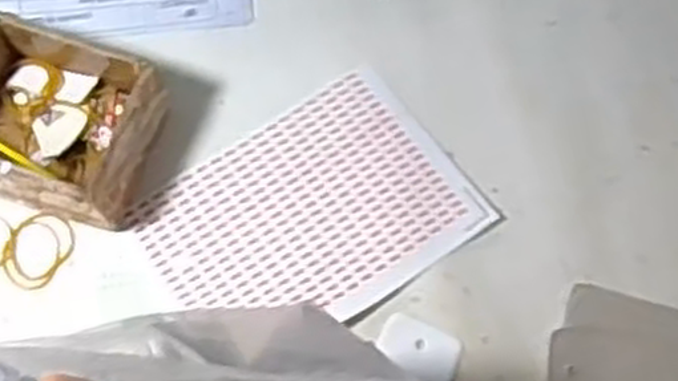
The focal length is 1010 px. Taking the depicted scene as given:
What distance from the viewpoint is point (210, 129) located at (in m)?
0.700

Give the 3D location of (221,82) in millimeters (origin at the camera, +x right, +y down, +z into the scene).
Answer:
(-82, -75, 713)

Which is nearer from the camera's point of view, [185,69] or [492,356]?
[492,356]

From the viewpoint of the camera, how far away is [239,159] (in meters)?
0.690

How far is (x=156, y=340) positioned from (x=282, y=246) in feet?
0.894

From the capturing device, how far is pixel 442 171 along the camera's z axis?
681mm

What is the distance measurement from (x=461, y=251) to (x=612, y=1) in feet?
0.779

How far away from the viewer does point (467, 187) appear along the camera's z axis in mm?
676

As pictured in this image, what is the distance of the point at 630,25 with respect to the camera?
73.8cm

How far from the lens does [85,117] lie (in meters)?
0.688

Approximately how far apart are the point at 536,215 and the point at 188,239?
0.229m

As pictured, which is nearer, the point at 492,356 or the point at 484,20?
the point at 492,356

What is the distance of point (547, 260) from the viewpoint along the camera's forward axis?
25.72 inches

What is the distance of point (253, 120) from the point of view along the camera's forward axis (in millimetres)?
702

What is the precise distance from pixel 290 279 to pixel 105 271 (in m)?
0.117

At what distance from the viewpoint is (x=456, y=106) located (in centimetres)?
70.2

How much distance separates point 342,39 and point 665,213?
0.257m

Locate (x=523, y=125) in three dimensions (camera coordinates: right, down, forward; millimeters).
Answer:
(127, -45, 696)

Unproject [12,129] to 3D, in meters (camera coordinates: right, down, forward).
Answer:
(-0.216, -0.041, 0.687)

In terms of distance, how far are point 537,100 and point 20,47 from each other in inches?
13.91
